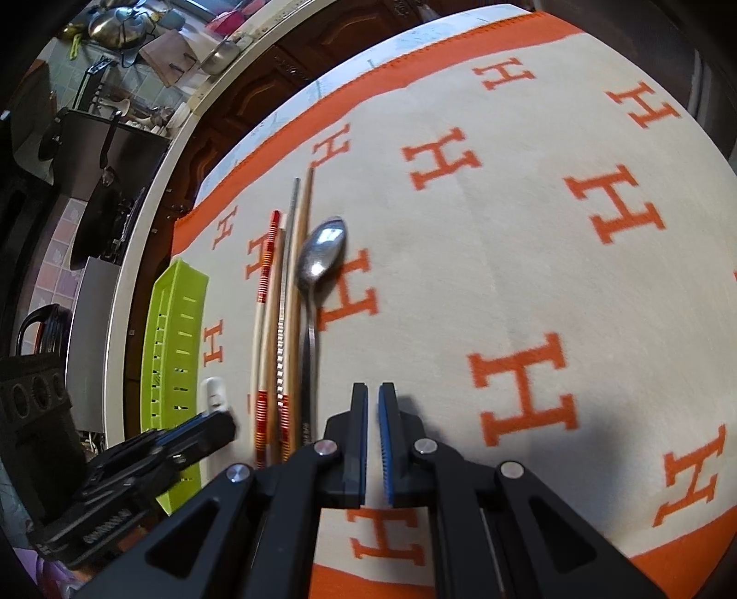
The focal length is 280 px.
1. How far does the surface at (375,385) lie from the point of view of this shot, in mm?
150 mm
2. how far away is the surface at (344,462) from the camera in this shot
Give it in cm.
7.4 cm
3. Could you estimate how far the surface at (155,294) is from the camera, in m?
0.323 m
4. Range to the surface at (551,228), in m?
0.116 m
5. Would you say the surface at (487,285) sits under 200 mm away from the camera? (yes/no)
Yes
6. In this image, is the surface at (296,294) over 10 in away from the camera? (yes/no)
No
